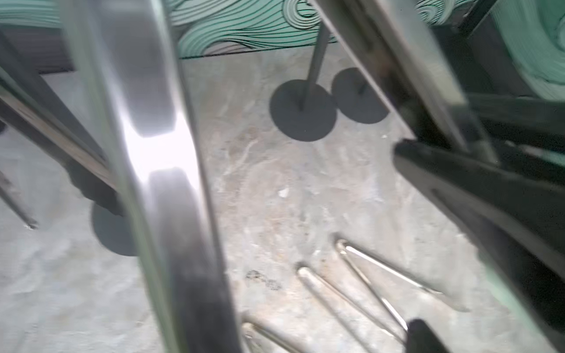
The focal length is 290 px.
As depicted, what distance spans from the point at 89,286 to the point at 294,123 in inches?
15.85

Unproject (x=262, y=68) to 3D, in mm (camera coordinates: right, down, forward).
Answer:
(-39, -217, 637)

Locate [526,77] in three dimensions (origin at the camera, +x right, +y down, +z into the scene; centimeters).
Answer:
(59.2, -22.5, 63.2)

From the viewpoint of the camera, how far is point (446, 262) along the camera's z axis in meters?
0.513

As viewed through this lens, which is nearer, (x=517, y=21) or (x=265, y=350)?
(x=265, y=350)

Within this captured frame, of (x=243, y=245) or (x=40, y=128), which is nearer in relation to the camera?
(x=40, y=128)

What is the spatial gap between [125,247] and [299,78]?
434 mm

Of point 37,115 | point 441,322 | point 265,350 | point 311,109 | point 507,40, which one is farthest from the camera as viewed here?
point 507,40

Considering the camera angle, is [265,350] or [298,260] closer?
[265,350]

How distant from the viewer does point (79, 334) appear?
0.438 meters

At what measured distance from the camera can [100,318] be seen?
447mm

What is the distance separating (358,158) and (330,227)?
0.488 feet

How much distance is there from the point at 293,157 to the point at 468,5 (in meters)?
0.625

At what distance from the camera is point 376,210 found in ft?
1.773

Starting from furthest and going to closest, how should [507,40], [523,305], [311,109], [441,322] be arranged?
[507,40]
[311,109]
[441,322]
[523,305]

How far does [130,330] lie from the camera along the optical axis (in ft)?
1.456

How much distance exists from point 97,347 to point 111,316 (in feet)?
0.117

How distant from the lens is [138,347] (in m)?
0.437

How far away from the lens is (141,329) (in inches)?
17.53

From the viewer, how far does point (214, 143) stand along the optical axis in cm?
56.2

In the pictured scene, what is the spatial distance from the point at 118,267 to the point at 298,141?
1.132ft

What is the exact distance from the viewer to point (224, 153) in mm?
557

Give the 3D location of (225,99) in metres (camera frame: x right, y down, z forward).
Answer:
(-0.108, -0.144, 0.599)
